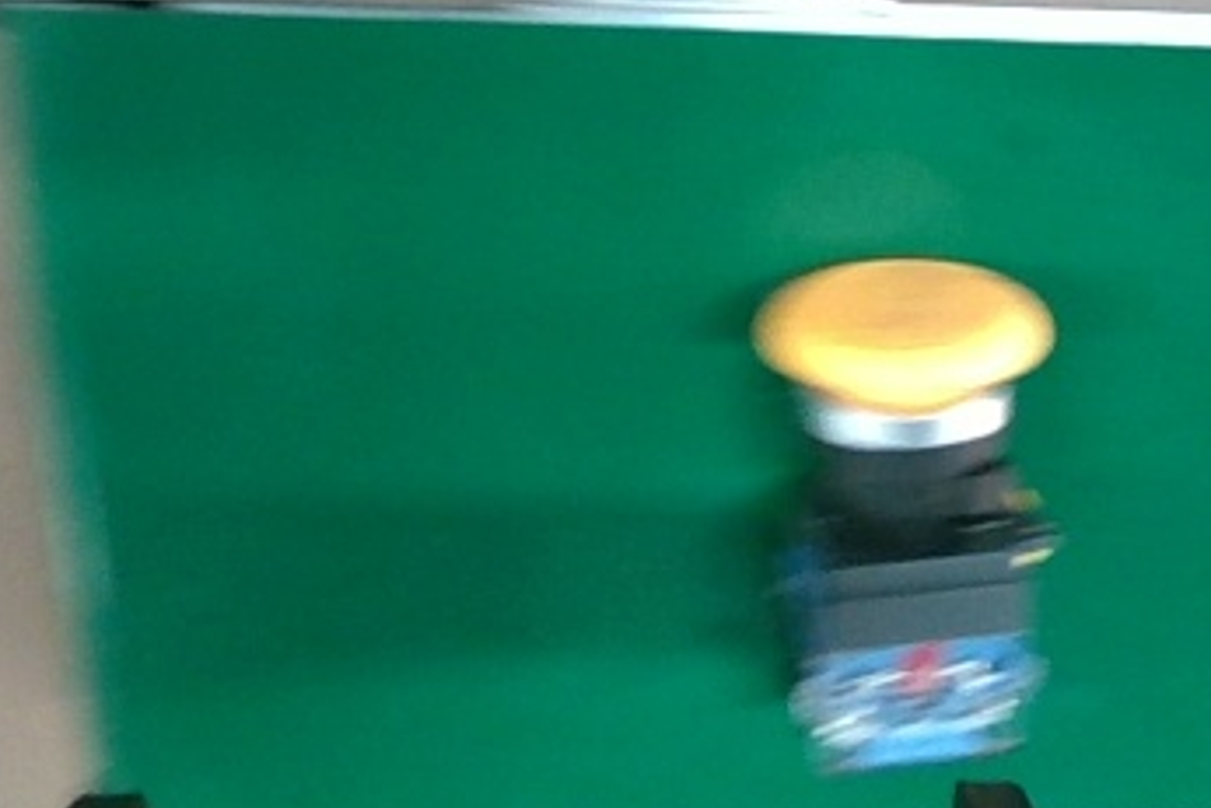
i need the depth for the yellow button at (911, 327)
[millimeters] 206 millimeters
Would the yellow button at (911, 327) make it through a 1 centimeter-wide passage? No
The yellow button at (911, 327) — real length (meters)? 0.05 meters
